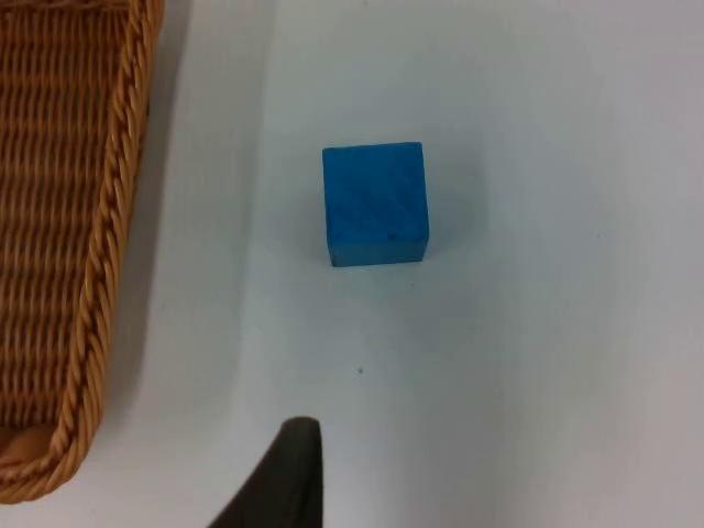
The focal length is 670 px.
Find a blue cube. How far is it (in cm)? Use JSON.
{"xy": [374, 202], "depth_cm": 32.1}
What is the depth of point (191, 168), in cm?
38.4
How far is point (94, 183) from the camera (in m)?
0.369
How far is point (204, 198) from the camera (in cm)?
37.9
